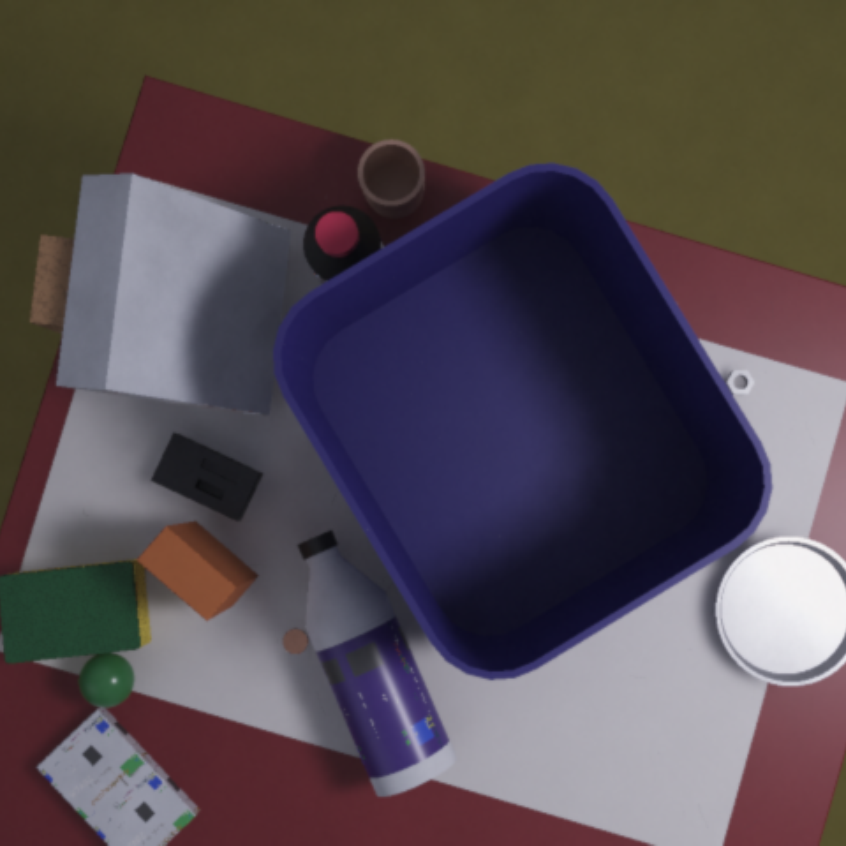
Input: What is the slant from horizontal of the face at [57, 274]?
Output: roughly 0°
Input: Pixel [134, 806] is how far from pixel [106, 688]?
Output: roughly 10 cm
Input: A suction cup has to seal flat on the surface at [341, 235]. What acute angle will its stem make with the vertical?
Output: roughly 0°
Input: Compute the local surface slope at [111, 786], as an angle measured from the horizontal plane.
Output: roughly 0°
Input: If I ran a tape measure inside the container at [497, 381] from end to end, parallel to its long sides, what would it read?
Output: roughly 28 cm
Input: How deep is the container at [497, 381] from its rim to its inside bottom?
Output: roughly 19 cm
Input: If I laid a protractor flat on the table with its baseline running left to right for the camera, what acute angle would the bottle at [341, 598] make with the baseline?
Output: roughly 67°
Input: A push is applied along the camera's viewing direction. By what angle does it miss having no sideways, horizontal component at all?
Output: roughly 3°
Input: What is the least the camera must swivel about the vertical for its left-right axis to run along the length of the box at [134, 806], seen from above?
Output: roughly 46°
